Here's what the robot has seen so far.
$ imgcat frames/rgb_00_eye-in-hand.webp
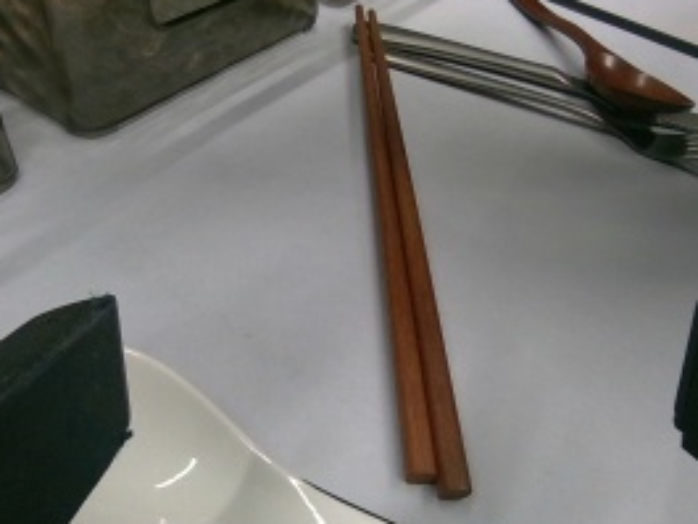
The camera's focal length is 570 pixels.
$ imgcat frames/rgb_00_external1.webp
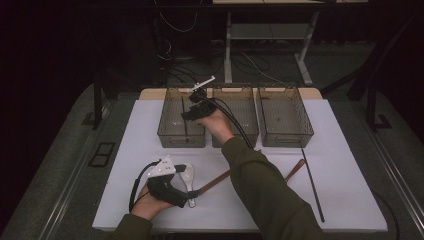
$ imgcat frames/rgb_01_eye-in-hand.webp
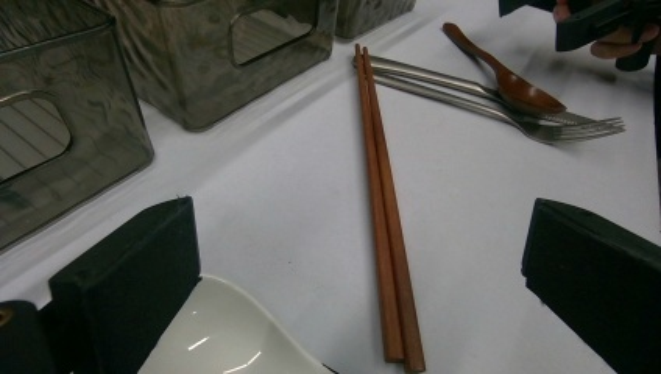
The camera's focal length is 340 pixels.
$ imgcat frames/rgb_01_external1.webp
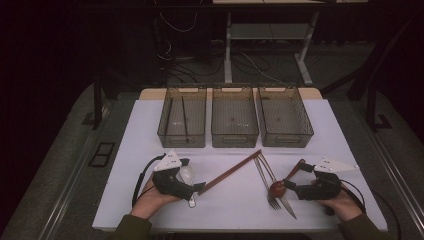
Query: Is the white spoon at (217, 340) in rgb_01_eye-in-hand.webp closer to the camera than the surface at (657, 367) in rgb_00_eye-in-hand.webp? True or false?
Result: True.
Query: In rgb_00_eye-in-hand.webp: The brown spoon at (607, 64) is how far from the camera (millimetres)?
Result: Around 285 millimetres.
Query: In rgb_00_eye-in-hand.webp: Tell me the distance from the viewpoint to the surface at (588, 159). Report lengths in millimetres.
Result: Around 258 millimetres.
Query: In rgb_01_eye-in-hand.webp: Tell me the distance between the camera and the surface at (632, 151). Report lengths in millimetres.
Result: Around 261 millimetres.
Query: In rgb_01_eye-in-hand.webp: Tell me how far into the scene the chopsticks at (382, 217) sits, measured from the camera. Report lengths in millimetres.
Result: Around 175 millimetres.
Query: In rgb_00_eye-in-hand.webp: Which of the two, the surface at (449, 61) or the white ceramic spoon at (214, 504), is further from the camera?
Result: The surface at (449, 61).
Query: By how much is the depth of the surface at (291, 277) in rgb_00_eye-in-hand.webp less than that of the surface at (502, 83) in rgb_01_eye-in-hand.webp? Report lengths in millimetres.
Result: 91 millimetres.
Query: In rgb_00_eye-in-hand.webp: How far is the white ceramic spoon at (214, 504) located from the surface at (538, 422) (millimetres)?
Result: Around 91 millimetres.
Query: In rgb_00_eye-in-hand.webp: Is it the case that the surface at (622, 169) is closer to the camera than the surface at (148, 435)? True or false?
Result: False.
